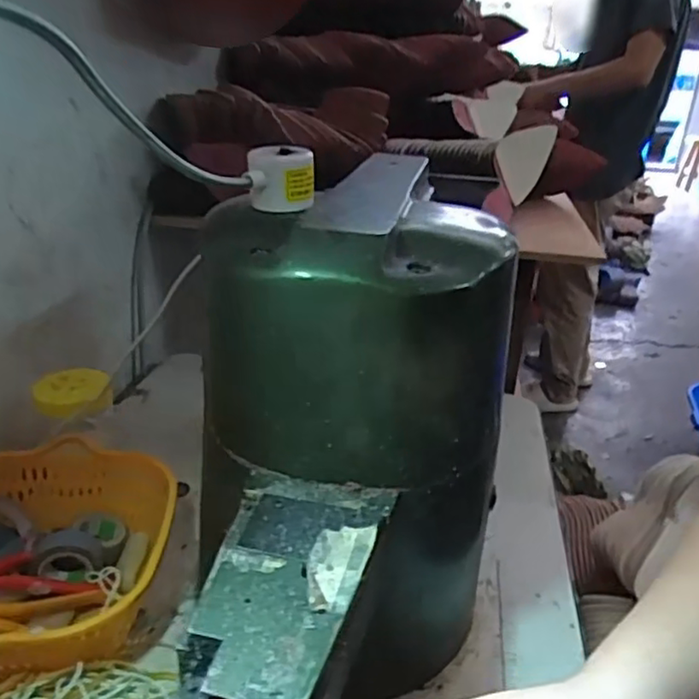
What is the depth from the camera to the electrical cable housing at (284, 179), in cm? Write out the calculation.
Edges: (246, 173), (314, 173)
Actual size across the view: about 4.1 cm
Size in the image = 314 - 246 = 68 px
Focal length: about 630 px
Distance from the camera = focal length * actual size / size in the image = 630 * 4.1 / 68 = 38.0 cm
